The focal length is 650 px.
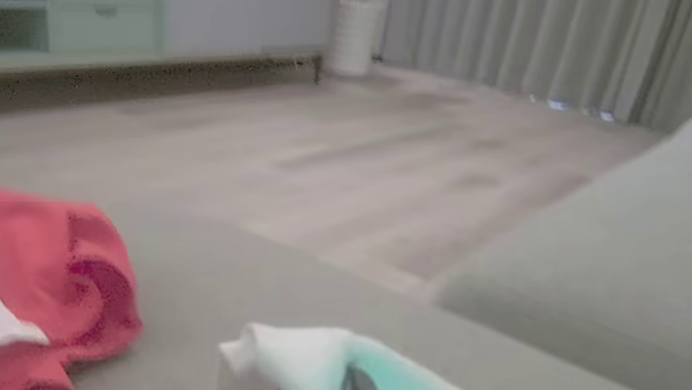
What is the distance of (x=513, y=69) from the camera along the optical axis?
3.950 metres

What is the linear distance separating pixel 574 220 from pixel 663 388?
247mm

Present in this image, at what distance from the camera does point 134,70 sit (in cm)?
302.1

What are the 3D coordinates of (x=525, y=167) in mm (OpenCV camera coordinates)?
(627, -86, 2389)

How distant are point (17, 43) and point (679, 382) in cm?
228.6

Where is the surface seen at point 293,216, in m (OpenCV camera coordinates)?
(-0.129, 0.056, 1.620)

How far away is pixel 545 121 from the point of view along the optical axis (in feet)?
10.607

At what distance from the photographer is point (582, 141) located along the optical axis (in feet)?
9.618

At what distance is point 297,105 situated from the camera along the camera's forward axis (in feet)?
9.300

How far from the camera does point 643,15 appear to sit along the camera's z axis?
349.2cm

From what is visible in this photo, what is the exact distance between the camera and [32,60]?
215.1 cm

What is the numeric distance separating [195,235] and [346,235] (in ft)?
3.426

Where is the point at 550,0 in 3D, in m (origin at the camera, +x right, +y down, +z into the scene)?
(1.073, -0.994, 3.772)

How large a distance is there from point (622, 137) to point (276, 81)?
5.331 ft

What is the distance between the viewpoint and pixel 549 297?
563 mm

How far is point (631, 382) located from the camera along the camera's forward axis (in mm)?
506

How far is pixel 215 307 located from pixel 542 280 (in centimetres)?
32.0
